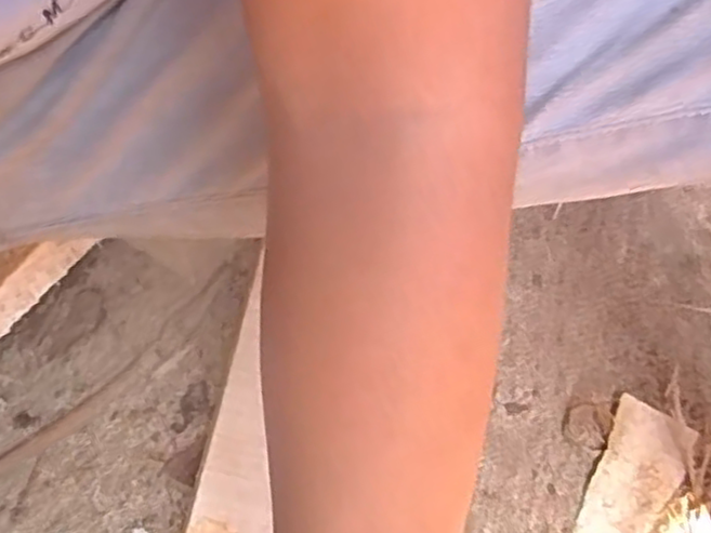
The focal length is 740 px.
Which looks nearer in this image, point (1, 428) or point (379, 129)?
point (379, 129)

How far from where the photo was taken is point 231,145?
29.3cm

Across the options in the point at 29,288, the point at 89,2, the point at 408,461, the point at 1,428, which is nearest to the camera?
the point at 408,461

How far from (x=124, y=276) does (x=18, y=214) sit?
247 millimetres

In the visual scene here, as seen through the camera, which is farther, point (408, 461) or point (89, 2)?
point (89, 2)

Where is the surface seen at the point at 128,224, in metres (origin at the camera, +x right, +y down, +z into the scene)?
(-0.102, -0.019, 0.330)

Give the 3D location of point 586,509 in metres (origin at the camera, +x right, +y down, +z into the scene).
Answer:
(0.135, 0.143, 0.438)

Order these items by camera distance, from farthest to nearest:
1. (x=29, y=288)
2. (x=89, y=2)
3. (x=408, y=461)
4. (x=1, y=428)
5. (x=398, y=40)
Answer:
(x=1, y=428)
(x=29, y=288)
(x=89, y=2)
(x=408, y=461)
(x=398, y=40)

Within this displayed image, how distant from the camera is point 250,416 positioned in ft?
1.38

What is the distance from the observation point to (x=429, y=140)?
168mm

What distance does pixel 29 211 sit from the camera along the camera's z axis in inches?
11.89

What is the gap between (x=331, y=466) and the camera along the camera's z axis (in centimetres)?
18.6

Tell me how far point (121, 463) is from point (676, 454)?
13.39 inches

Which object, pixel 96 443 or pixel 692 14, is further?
pixel 96 443

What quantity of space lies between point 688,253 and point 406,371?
0.46m

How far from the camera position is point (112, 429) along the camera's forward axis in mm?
469

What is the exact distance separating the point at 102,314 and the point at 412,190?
41.7cm

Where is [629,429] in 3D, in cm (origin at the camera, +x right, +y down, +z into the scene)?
(17.0, 10.2, 46.6)

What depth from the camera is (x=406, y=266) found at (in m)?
0.17

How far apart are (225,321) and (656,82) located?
0.34 meters

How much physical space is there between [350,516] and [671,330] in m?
0.40

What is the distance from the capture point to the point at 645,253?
1.857 feet

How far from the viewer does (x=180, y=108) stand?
0.29 meters
